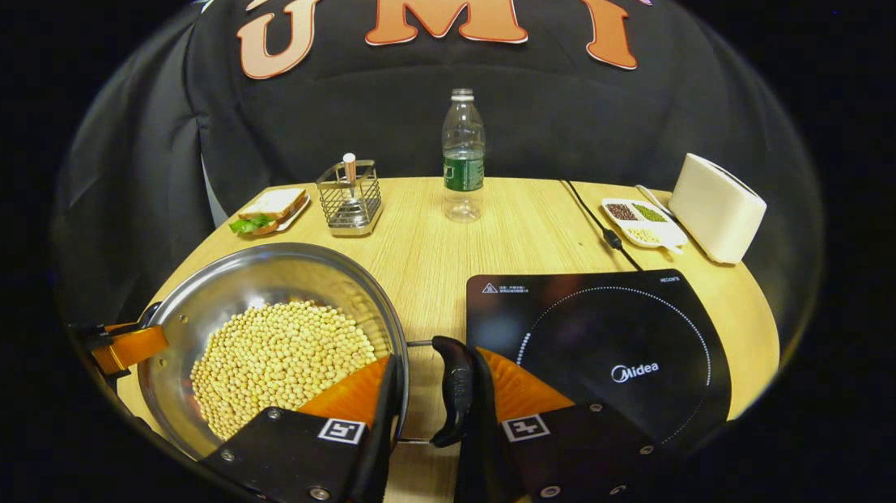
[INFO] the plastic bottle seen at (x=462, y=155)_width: 6 cm
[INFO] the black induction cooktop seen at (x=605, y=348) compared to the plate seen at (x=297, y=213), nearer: the black induction cooktop
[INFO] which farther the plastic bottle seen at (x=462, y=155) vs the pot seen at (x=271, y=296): the plastic bottle
